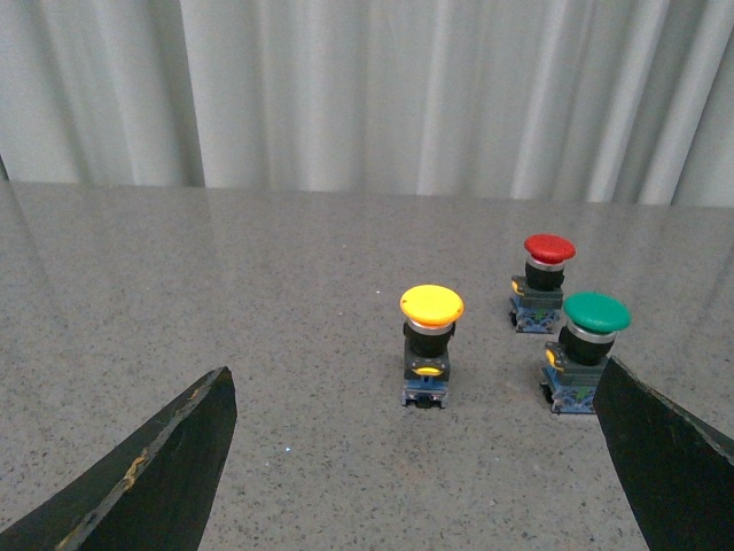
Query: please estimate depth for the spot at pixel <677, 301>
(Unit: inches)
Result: 17.1 inches.
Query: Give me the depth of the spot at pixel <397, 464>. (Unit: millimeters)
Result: 263 millimeters.
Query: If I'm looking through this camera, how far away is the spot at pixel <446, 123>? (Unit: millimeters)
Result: 632 millimeters.
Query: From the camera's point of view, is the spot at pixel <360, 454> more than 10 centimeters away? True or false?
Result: True.
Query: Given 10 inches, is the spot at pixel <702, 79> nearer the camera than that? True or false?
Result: False.
